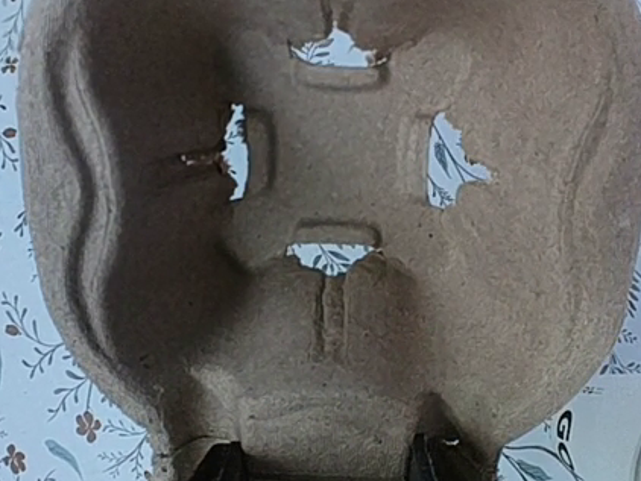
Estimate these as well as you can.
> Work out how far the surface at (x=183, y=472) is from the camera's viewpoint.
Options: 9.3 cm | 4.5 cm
9.3 cm
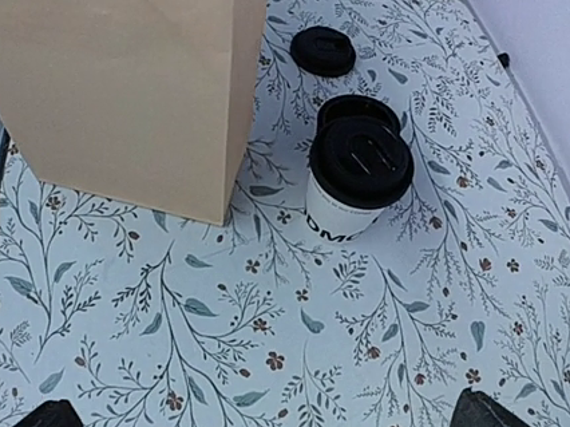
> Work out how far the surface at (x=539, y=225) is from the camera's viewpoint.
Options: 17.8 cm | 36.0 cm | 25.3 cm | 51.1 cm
51.1 cm
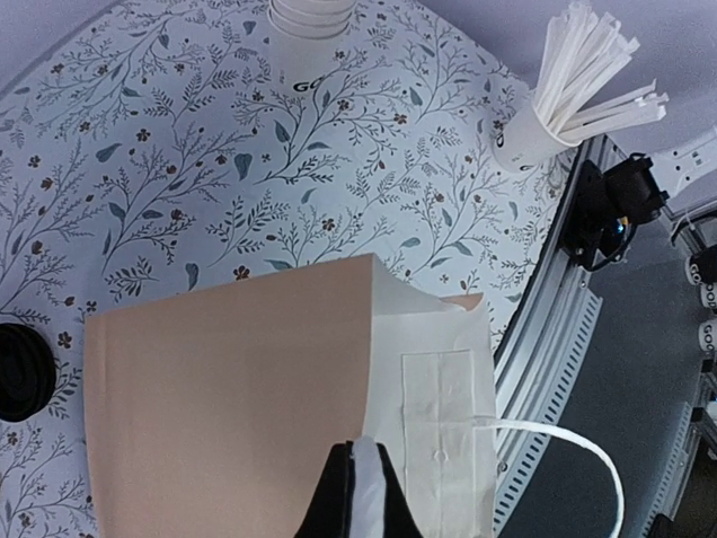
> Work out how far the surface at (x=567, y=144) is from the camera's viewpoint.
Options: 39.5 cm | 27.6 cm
39.5 cm
